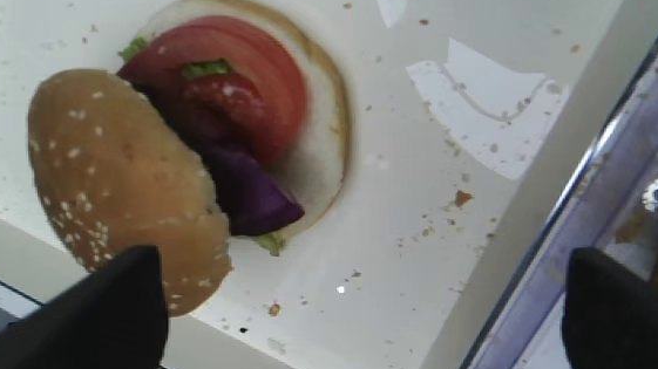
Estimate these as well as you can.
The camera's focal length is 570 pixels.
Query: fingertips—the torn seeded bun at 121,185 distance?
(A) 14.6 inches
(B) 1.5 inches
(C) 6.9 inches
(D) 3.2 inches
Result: D
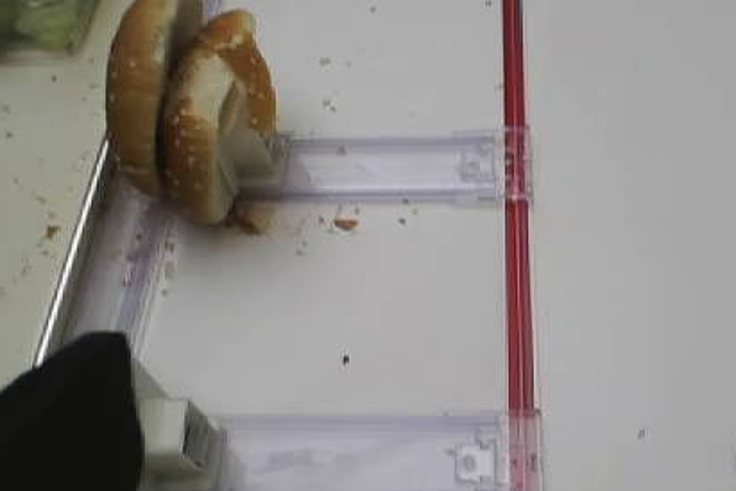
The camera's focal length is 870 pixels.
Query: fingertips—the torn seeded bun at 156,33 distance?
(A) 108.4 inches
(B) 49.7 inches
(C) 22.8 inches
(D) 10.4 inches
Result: D
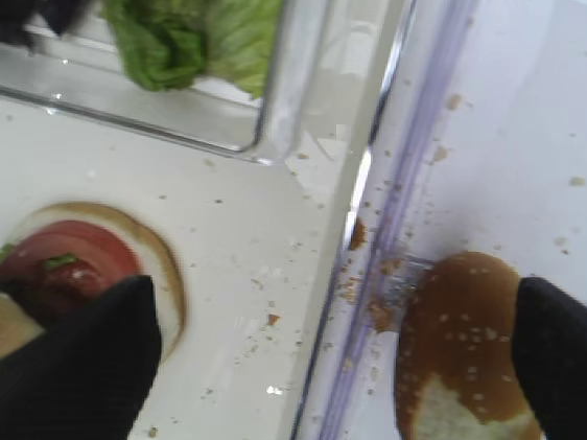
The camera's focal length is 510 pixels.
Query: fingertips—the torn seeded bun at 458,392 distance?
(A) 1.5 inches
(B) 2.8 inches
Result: B
